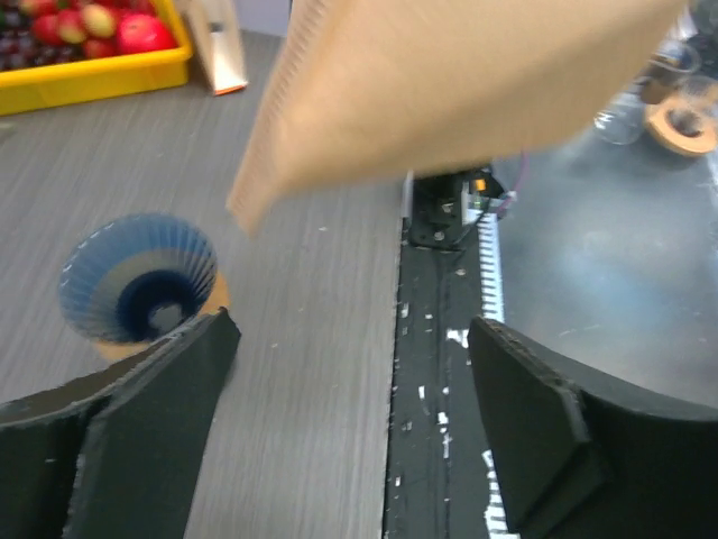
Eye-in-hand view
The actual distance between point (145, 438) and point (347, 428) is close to 376 millimetres.
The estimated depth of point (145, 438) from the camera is 89 millimetres.
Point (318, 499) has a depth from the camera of 409 millimetres.
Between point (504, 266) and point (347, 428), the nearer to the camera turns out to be point (347, 428).
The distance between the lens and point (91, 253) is 292 millimetres.
